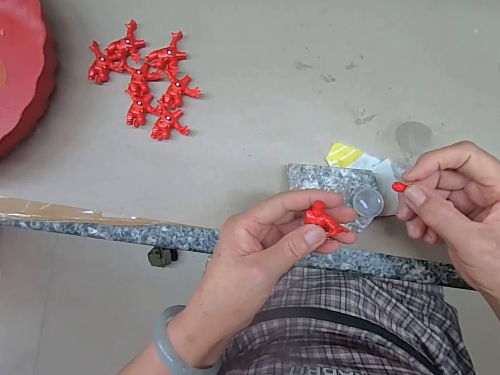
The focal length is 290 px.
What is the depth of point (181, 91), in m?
0.302
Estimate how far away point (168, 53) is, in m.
0.306
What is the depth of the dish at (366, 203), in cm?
26.8
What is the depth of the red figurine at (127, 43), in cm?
31.9
